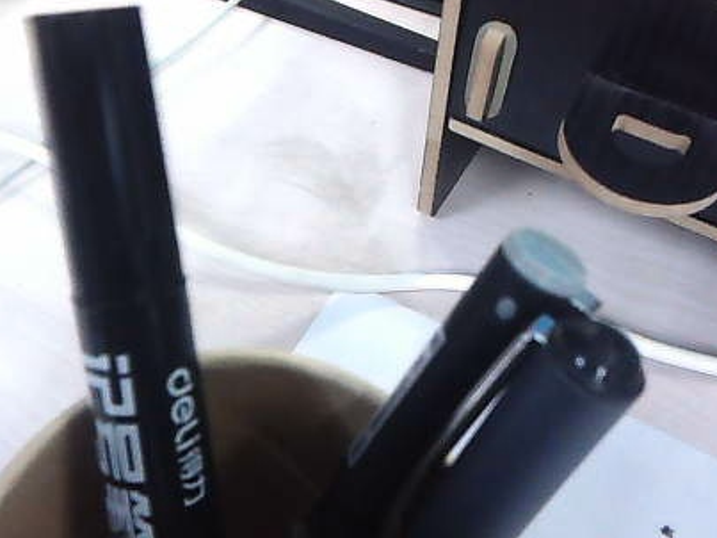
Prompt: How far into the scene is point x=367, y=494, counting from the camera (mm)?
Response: Approximately 113 millimetres

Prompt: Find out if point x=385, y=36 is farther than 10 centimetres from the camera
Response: Yes

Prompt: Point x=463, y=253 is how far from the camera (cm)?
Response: Approximately 25.6 centimetres

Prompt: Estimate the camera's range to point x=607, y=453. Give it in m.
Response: Approximately 0.221 metres

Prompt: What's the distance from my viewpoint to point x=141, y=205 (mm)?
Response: Approximately 104 millimetres

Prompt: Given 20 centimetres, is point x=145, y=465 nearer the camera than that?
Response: Yes

